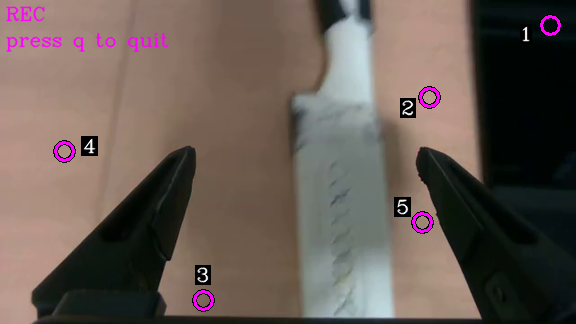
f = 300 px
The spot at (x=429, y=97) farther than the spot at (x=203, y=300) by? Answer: roughly 3.0 cm
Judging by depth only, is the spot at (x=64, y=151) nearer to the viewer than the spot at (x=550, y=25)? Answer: yes
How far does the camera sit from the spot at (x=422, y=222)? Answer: roughly 16.4 cm
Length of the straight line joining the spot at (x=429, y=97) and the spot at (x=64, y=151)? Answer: roughly 21.5 cm
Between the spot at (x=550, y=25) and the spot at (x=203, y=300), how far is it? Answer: roughly 27.6 cm
